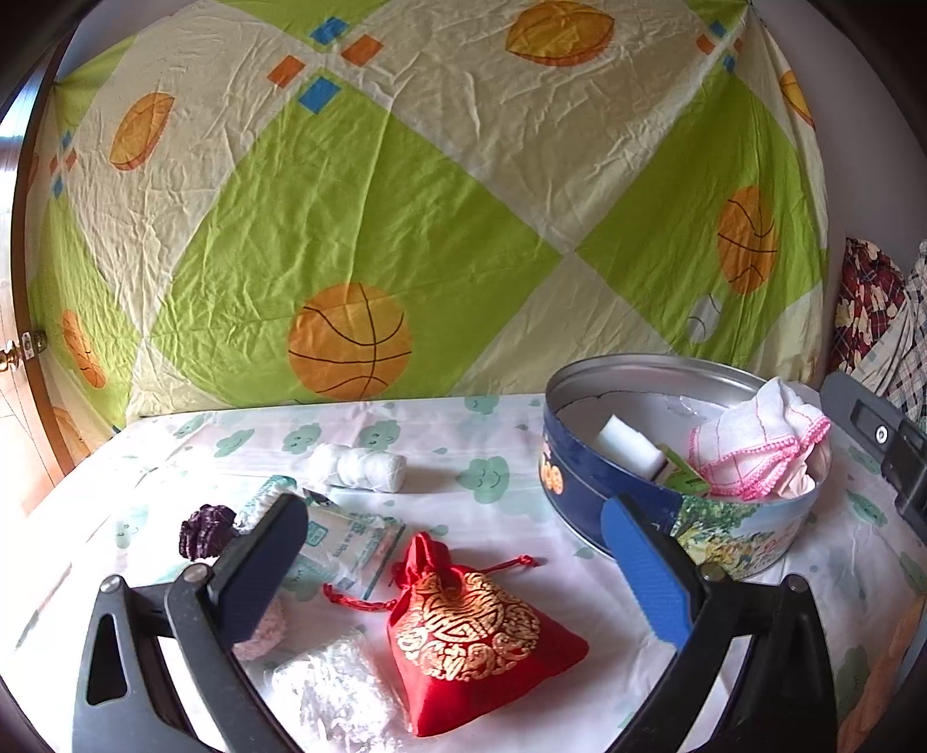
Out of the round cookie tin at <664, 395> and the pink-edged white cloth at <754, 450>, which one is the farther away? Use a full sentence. For the round cookie tin at <664, 395> versus the pink-edged white cloth at <754, 450>, the deeper object is the round cookie tin.
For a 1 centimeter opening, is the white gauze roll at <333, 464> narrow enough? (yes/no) No
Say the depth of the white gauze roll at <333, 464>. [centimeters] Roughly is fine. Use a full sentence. From where the picture was taken, the white gauze roll at <333, 464> is about 28 centimeters away.
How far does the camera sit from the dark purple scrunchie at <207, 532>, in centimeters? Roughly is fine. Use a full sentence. The dark purple scrunchie at <207, 532> has a depth from the camera of 19 centimeters.
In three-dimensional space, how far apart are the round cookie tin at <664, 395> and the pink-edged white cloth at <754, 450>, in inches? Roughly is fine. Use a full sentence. The straight-line distance between the round cookie tin at <664, 395> and the pink-edged white cloth at <754, 450> is 7 inches.
